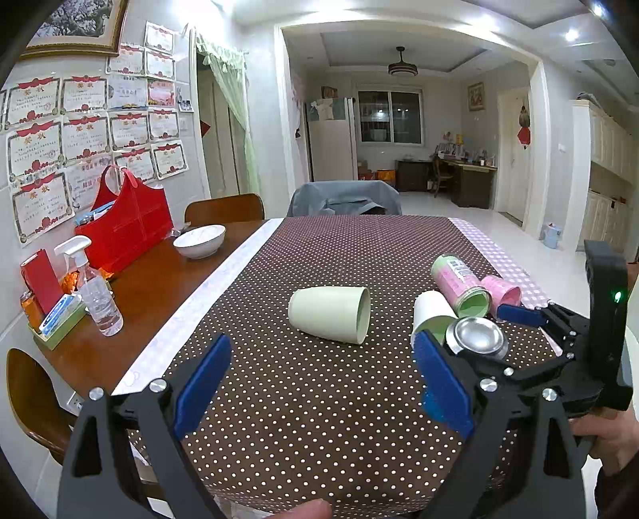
Input: How wide is the white cup at pixel <327, 312> from the gripper's point of view? In millimetres, please. Just the number.
Output: 71
Input: longest dimension the white cup at pixel <327, 312>
In millimetres, please. Just the number.
Output: 123
